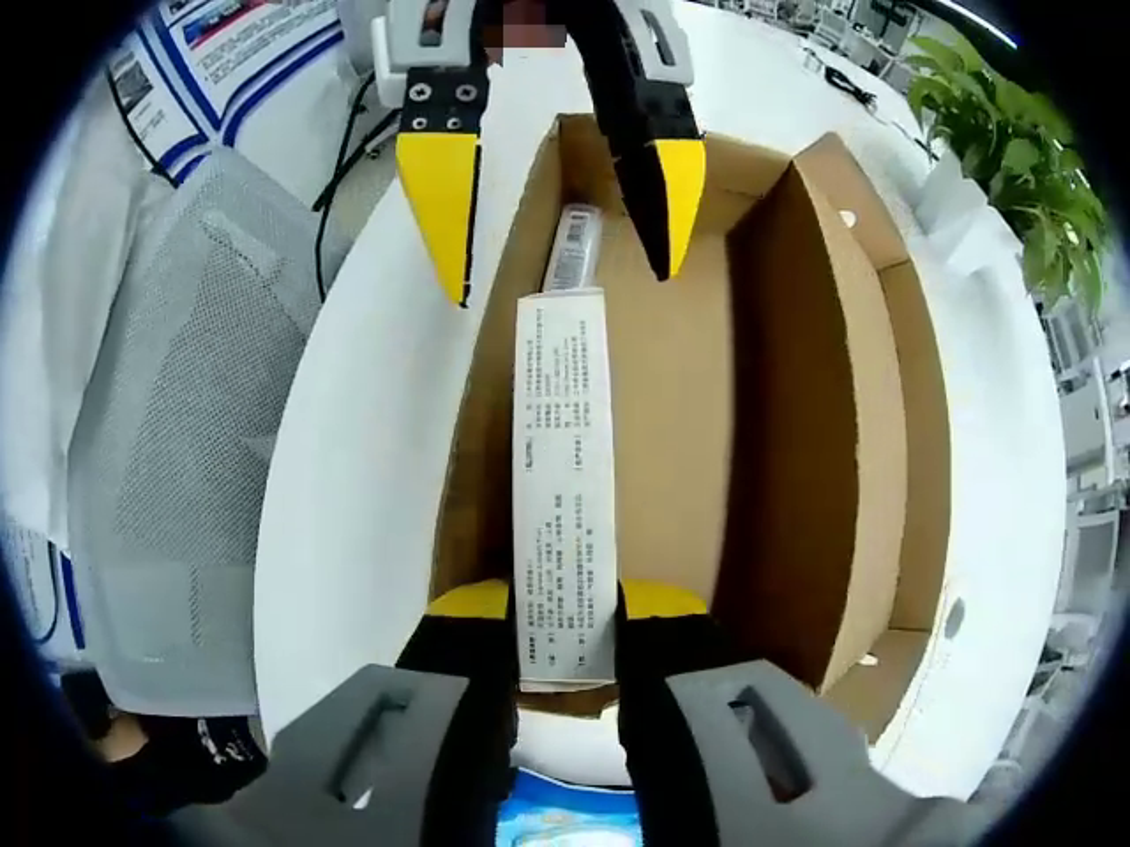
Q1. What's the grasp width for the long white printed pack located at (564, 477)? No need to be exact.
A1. 3 cm

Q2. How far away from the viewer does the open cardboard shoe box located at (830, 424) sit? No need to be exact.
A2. 14 cm

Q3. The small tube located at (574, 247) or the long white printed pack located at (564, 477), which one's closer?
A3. the long white printed pack

